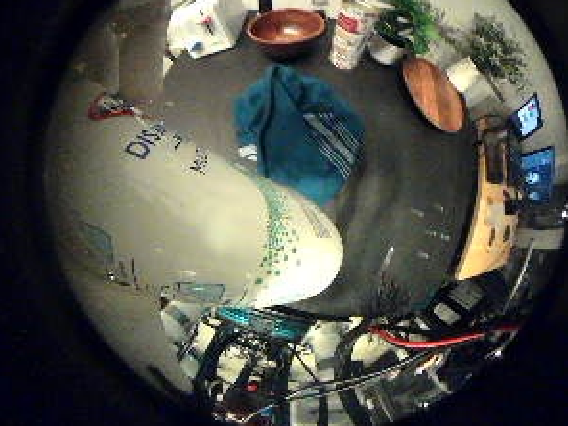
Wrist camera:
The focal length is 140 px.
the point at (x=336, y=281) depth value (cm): 32
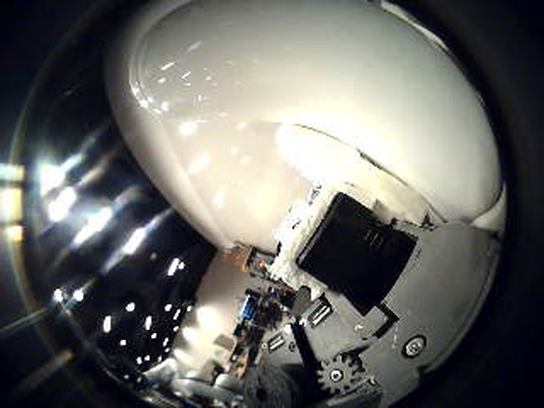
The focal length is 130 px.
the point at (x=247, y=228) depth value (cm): 181
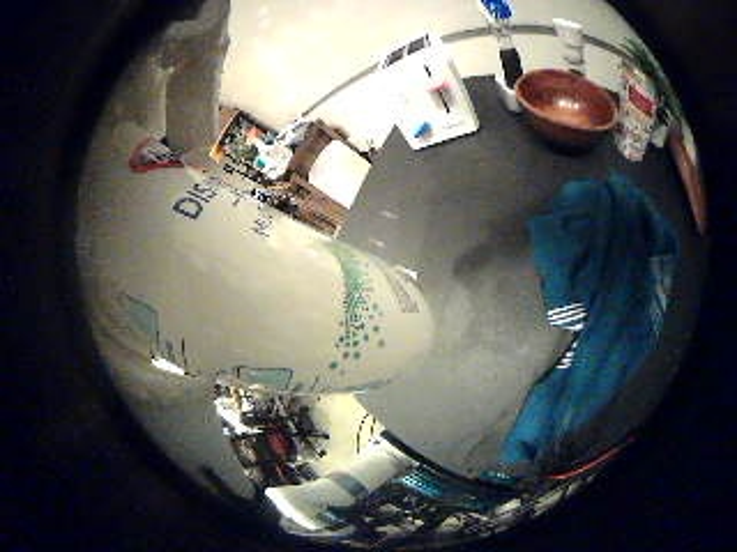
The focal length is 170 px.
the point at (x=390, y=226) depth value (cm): 36
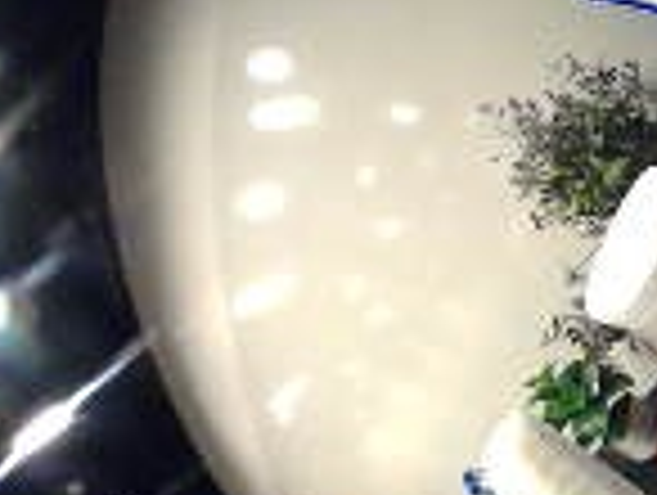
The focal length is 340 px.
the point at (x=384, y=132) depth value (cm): 73
